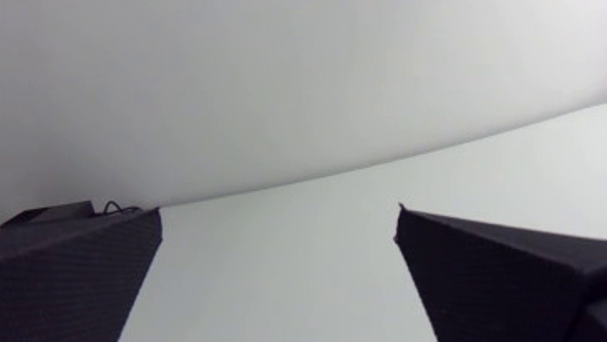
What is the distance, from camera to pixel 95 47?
2.344 feet

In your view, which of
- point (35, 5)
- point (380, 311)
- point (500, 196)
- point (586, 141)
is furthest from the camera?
point (35, 5)

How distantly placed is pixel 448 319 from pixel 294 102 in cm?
71.0

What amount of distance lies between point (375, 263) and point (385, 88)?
43.5 centimetres

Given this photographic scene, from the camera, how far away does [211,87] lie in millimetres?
753

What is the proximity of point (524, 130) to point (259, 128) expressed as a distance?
0.604 metres

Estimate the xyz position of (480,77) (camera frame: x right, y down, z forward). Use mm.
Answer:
(403, -199, 767)

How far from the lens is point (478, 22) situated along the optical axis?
730mm

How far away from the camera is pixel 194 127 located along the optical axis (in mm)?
778

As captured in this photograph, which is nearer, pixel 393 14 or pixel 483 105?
pixel 393 14

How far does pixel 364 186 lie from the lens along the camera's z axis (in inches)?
27.51

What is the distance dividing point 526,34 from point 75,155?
112.2cm

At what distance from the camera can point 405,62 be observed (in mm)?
752

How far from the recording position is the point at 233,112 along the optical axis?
30.35 inches

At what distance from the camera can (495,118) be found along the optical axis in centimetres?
79.6

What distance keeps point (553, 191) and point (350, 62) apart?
46.9cm

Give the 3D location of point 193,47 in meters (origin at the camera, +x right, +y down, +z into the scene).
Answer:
(-0.228, -0.253, 0.726)

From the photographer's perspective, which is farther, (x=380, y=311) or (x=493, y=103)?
(x=493, y=103)

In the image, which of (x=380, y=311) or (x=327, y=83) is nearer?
(x=380, y=311)

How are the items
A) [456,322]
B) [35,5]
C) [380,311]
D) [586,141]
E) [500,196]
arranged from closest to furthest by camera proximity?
[456,322] → [380,311] → [500,196] → [586,141] → [35,5]

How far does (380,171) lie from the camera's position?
29.87 inches

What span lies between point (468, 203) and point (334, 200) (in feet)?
0.789

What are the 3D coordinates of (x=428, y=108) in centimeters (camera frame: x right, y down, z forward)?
(27.5, -12.9, 78.4)
